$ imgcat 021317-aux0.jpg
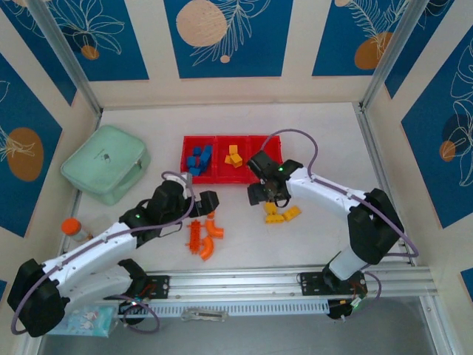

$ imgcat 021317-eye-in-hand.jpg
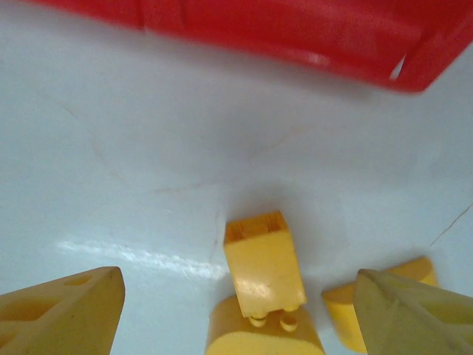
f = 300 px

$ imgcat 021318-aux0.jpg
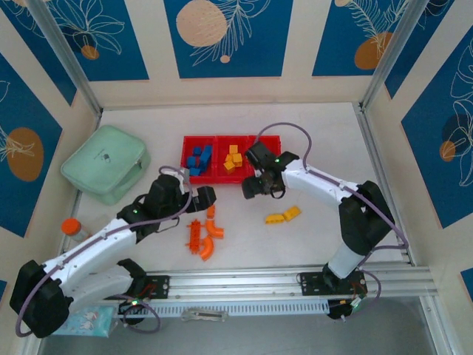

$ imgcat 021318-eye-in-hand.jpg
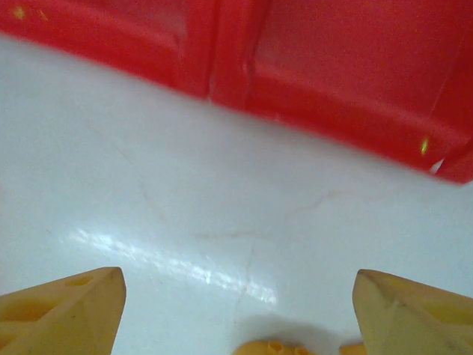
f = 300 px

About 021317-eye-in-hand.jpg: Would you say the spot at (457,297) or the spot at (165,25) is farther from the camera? spot at (165,25)
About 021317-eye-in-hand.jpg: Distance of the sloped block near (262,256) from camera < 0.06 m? No.
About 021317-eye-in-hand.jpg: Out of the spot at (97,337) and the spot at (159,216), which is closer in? spot at (97,337)
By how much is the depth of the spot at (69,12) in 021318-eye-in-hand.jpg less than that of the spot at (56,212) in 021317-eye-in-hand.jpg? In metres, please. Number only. 0.05
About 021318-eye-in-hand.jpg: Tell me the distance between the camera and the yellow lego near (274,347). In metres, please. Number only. 0.18
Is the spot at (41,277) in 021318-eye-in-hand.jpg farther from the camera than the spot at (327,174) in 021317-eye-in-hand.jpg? Yes.
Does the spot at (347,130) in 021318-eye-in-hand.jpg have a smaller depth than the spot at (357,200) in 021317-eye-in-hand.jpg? Yes.
